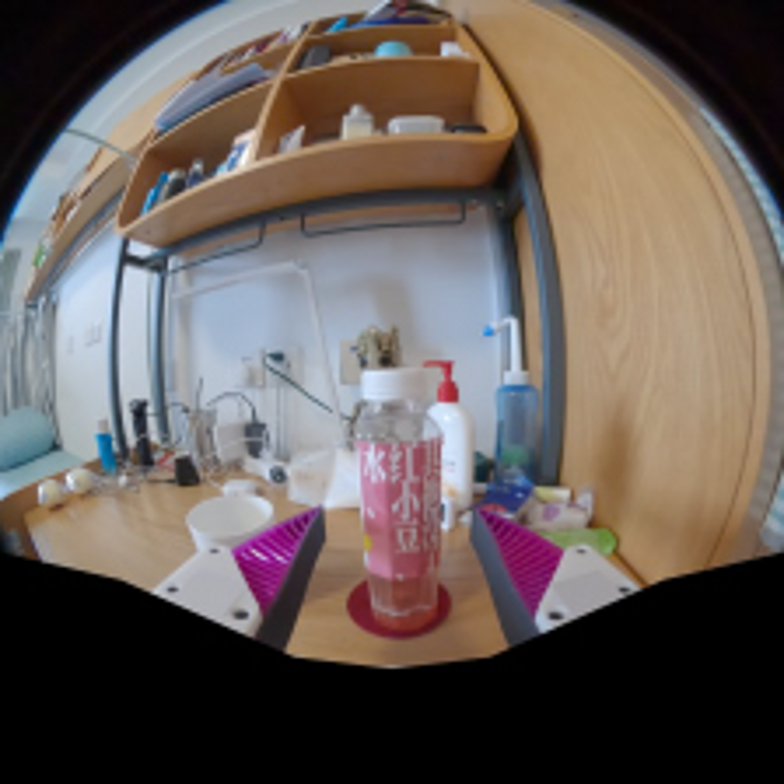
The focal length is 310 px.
[request] Farther one, the round dark-red coaster or the pink label?
[reply] the round dark-red coaster
[request] Determine the physical width of the pink label. In cm, please.
[reply] about 4.6 cm
